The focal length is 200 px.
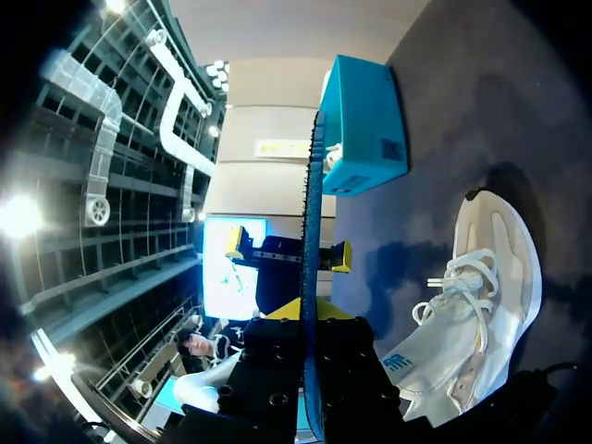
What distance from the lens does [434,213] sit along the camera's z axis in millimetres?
269

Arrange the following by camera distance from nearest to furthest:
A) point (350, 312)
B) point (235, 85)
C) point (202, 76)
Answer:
point (350, 312) < point (235, 85) < point (202, 76)

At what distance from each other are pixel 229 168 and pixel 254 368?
2.222 metres

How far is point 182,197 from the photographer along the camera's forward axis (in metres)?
5.377

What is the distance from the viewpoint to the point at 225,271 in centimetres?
170.1

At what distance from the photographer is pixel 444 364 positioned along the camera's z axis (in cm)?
8.3

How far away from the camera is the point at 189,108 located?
4702 mm

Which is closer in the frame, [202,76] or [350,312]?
[350,312]

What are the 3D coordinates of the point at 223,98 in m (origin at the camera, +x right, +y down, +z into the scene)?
(-3.246, -4.887, 5.665)

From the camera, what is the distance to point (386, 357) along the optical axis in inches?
4.87

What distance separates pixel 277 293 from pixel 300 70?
2.134m

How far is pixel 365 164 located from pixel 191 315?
8386 mm

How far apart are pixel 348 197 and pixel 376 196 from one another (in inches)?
9.32

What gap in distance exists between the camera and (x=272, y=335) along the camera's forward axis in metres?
0.069

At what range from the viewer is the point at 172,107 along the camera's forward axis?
3.170 m

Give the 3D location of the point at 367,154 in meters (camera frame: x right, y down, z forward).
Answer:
(0.106, -0.132, 0.325)

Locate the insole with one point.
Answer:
[314,185]

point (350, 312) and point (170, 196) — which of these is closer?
point (350, 312)
